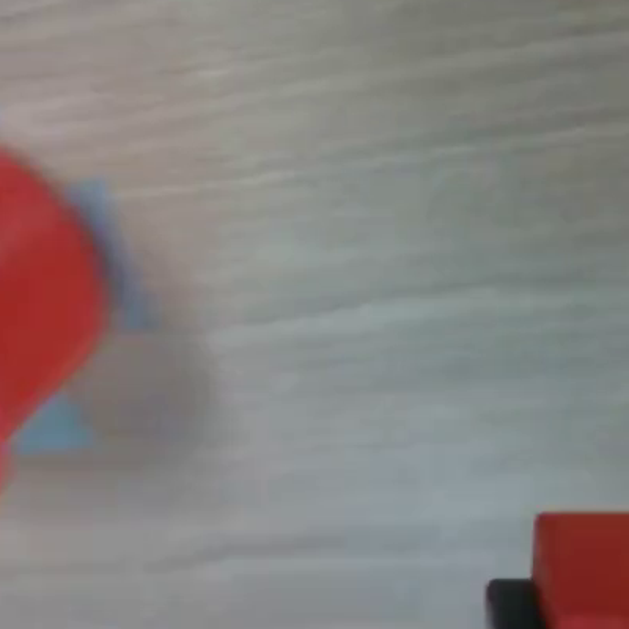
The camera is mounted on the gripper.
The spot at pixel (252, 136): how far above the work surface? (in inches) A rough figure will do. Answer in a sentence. Relative to the work surface, the height of the spot at pixel (252, 136) is 0 in.
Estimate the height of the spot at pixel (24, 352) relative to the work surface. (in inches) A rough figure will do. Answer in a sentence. The spot at pixel (24, 352) is 2 in above the work surface.
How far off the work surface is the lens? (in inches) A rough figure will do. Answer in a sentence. The camera is 9 in above the work surface.
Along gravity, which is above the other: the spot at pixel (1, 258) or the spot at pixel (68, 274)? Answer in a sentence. Of the spot at pixel (1, 258) and the spot at pixel (68, 274), the spot at pixel (1, 258) is higher.
